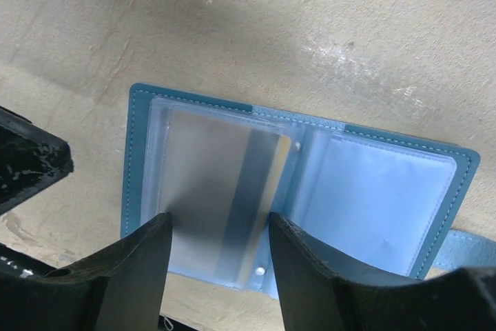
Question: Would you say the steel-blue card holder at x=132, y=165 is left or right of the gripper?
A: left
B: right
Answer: A: left

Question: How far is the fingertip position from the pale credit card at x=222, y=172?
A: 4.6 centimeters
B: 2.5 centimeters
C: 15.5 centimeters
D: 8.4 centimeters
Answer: B: 2.5 centimeters

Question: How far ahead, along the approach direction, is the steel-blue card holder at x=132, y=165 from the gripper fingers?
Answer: 2.4 centimeters

